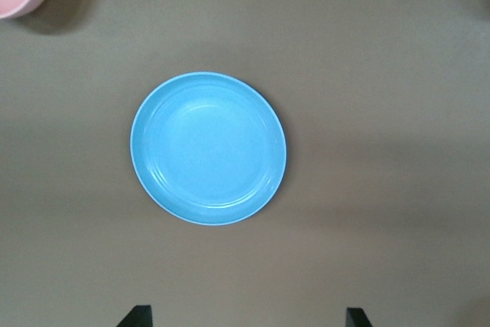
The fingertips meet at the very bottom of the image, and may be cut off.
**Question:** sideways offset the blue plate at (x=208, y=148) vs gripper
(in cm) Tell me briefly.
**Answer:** 7.3 cm to the left, approximately.

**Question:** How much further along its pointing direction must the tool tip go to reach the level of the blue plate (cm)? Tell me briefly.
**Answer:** Roughly 28.4 cm ahead of the tips.

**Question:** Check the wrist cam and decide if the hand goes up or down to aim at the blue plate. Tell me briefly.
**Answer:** Up.

